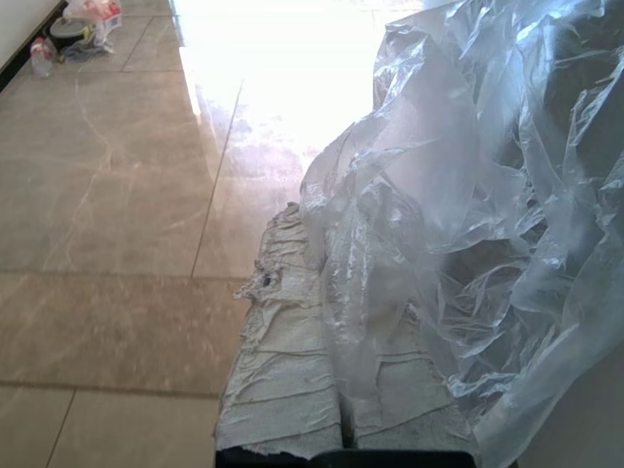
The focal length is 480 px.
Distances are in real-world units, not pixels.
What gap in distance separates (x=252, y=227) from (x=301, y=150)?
0.935ft

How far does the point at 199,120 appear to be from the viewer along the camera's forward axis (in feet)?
4.32

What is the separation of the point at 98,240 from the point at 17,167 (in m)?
0.38

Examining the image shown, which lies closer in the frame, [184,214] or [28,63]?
[184,214]

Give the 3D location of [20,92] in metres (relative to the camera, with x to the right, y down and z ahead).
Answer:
(-0.900, -0.438, 1.442)

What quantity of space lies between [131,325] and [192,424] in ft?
0.76

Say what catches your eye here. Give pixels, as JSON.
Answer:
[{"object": "trash bag", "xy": [507, 203]}]

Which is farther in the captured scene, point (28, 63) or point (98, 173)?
point (28, 63)

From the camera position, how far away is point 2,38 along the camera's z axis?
4.803ft

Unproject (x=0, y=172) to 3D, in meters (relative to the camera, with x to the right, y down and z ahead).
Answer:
(-0.793, -0.157, 1.178)

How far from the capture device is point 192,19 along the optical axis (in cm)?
175.5

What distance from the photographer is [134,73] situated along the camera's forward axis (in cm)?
149.9

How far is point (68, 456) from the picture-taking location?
70.9 centimetres

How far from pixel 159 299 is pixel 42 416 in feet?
0.91

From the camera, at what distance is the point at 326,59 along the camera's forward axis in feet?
5.03

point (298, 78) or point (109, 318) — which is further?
point (298, 78)

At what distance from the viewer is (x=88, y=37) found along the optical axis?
1527 mm

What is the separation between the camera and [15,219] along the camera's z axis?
106.2 centimetres
